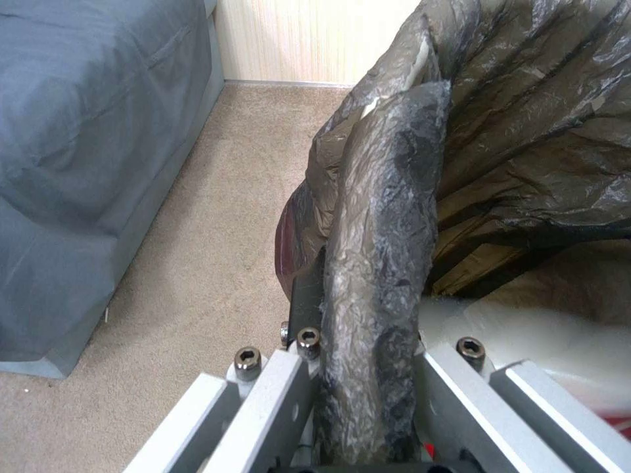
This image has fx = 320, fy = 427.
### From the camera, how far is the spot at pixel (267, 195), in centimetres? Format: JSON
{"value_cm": 76.8}

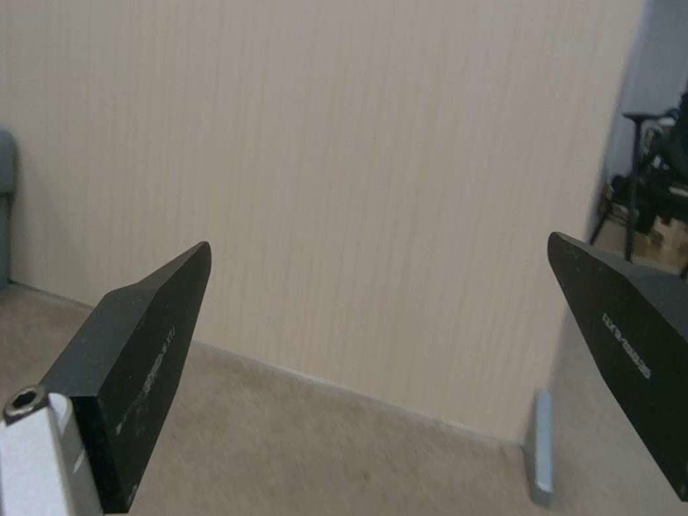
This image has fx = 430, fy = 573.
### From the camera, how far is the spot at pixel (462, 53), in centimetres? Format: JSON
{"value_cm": 63.2}

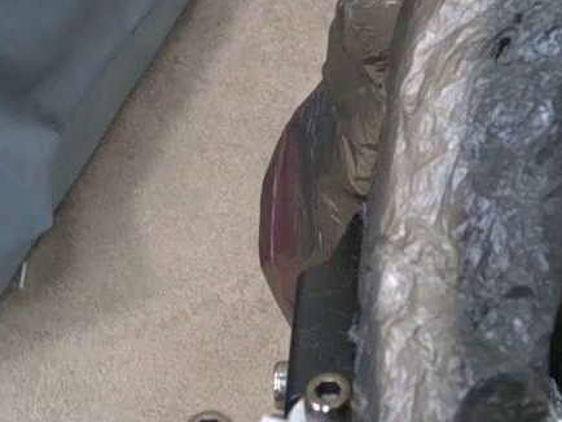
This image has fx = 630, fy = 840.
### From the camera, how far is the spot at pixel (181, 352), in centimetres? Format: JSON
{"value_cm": 60.8}

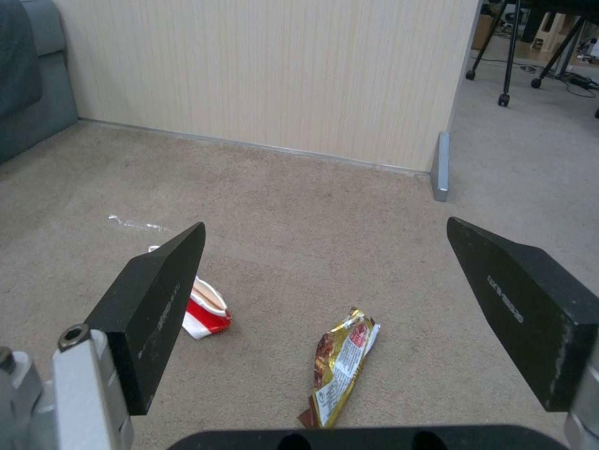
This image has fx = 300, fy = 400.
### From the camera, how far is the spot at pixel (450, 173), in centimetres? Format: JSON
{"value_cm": 103.6}

